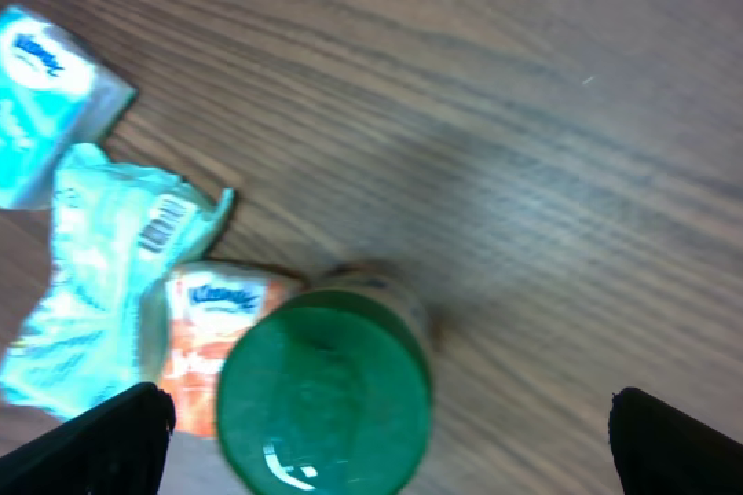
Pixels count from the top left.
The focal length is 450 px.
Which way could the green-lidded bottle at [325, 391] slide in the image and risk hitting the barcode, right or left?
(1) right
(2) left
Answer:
(2)
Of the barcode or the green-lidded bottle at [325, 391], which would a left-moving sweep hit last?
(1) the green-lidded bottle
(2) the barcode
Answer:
(2)
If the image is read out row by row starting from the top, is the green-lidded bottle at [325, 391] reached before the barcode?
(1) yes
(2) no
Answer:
(2)
